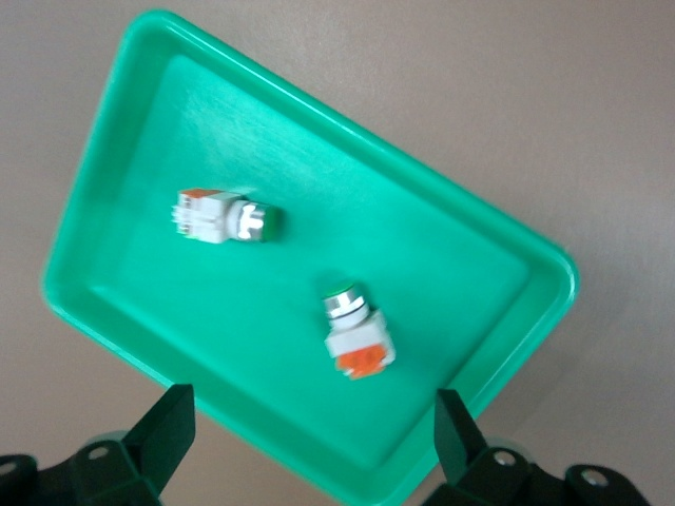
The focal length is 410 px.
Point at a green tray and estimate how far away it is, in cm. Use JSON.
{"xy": [224, 318], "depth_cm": 33.0}
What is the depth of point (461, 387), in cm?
29.6
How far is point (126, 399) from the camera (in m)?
0.370
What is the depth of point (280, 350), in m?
0.328
